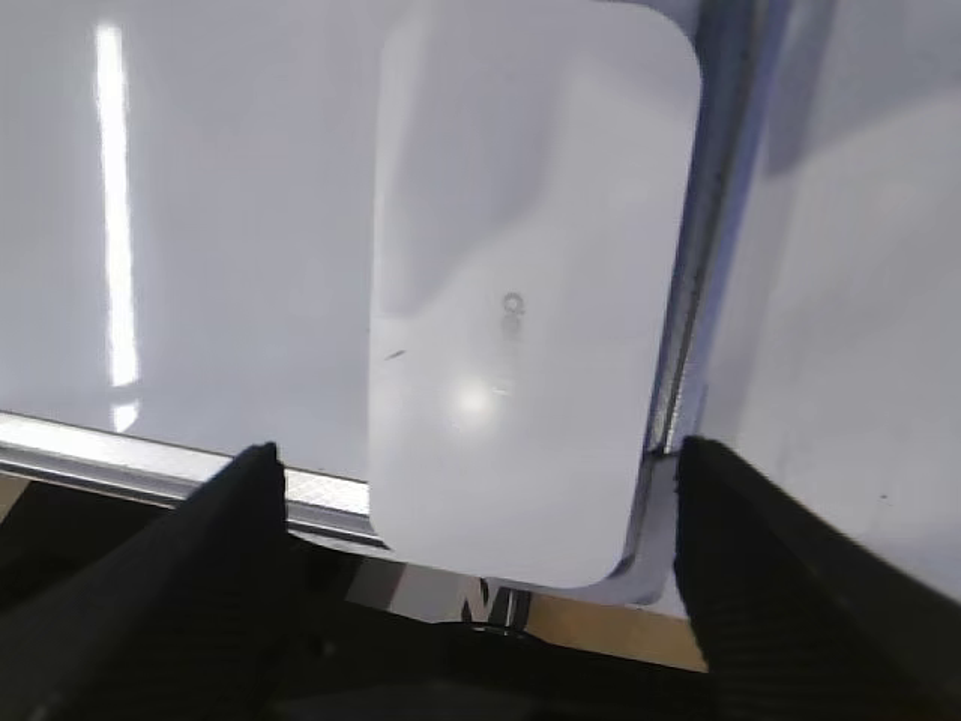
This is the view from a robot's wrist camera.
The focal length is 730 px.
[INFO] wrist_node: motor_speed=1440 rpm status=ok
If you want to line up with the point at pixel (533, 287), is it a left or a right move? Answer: right
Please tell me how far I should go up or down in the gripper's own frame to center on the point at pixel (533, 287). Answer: A correction of 0.019 m up.
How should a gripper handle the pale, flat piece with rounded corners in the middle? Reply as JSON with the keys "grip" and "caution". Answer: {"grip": "Hold it by its two long side edges with light, even pressure", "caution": "The surface looks smooth, so move slowly in case it slips"}
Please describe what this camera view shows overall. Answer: A white, flat piece with rounded corners lies between two dark gripper fingers. Around it are glossy pale surfaces and silver metal strips, with bright reflections in places. Along the bottom there is a dark area with some thin dark lines and a tan patch.
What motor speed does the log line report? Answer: 1440 rpm
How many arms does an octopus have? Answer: An octopus has eight arms.
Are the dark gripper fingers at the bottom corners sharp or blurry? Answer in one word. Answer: Blurry
